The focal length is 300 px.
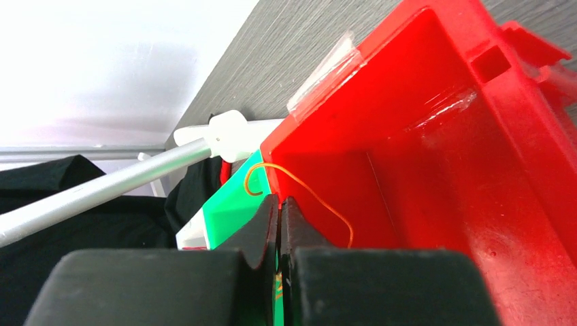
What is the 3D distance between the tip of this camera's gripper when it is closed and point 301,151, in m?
0.03

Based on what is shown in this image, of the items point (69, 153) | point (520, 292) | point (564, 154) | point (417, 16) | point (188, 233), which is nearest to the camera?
point (564, 154)

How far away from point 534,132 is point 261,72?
282 millimetres

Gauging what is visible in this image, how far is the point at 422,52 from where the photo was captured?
0.364 ft

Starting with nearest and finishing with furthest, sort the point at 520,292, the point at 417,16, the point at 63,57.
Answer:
1. the point at 417,16
2. the point at 520,292
3. the point at 63,57

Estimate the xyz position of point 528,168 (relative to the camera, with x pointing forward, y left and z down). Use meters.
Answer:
(0.074, -0.062, 0.000)

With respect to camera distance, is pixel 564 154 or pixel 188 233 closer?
pixel 564 154

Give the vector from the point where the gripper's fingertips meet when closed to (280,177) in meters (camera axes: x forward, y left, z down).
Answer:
(0.005, -0.001, -0.012)

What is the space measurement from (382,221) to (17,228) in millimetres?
285

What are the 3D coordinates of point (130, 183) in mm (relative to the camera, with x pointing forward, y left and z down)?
(289, 152, 16)

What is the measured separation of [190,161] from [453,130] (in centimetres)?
25.7

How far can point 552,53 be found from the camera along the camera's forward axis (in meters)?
0.11

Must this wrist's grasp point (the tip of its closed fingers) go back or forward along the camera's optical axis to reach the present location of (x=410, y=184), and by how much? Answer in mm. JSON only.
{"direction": "forward", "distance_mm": 27}

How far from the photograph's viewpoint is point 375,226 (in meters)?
0.18

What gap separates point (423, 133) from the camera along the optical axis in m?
0.17

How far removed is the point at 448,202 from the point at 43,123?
0.69 m

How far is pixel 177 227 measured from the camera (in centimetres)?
46.9

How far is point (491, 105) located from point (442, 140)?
0.09 metres

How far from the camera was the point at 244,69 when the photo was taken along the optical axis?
0.36 meters

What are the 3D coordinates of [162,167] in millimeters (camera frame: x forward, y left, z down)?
(306, 128, 1)

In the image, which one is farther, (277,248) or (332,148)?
(332,148)

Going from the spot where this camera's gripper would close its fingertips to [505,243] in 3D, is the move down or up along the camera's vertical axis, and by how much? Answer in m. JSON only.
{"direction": "down", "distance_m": 0.019}

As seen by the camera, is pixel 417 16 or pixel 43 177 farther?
pixel 43 177

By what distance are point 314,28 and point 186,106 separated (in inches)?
16.07

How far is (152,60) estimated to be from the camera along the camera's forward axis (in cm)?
43.3

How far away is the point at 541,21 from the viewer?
12.6 cm

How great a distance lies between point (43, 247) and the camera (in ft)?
1.43
